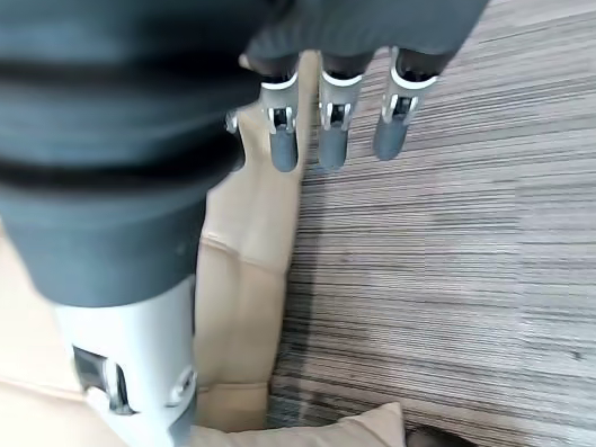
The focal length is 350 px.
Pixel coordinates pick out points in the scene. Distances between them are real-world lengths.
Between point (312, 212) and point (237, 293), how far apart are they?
29.7 centimetres

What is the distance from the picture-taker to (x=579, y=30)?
631 mm

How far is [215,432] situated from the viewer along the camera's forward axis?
1.119 feet

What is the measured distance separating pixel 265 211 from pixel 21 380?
1.237ft

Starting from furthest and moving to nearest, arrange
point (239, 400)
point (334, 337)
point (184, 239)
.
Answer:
1. point (334, 337)
2. point (239, 400)
3. point (184, 239)

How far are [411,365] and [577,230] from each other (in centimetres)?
30.7

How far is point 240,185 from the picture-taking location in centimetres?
49.2

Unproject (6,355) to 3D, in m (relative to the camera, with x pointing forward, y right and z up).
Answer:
(0.375, -0.336, -0.152)

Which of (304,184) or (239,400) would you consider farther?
(304,184)

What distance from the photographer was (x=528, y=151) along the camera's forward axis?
605 millimetres

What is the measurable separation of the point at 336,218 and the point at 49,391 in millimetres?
524

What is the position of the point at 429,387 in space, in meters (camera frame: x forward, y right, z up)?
(0.557, 0.200, -0.252)

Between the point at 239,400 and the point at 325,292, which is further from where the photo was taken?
the point at 325,292

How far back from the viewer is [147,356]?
71mm

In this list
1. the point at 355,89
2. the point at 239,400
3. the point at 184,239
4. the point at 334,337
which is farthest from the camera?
the point at 334,337

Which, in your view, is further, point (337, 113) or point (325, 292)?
point (325, 292)

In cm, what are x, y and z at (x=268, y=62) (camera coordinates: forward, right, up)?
(9.3, -0.8, 4.1)

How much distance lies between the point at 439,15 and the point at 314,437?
18.27 inches

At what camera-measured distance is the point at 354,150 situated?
0.732m

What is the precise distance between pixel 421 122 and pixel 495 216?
0.219 metres

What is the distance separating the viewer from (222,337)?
445 millimetres

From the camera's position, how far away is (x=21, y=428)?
335mm

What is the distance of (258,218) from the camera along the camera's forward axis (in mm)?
545
